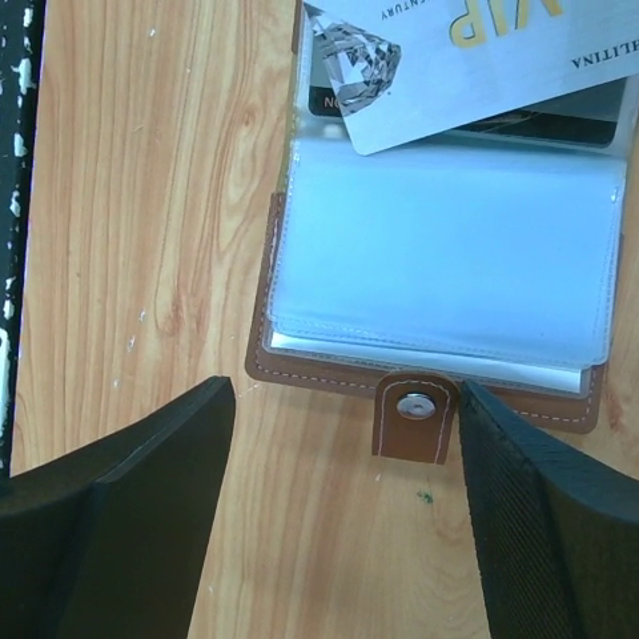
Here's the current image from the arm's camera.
If the white credit card at 435,63 were dragged vertically to the bottom of the photo, would the bottom-left quarter contain it?
no
Which side edge of the image is the white credit card at 435,63 close to, left or right?
right
